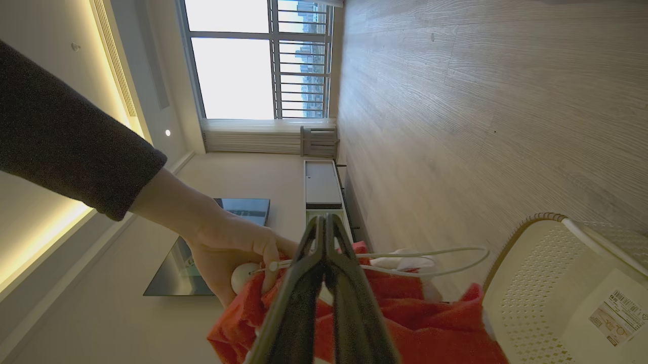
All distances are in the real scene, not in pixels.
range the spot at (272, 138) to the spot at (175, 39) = 2.0 metres
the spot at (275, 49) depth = 3.8 metres
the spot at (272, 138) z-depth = 4.0 metres
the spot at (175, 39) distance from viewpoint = 3.6 metres
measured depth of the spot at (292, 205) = 2.8 metres
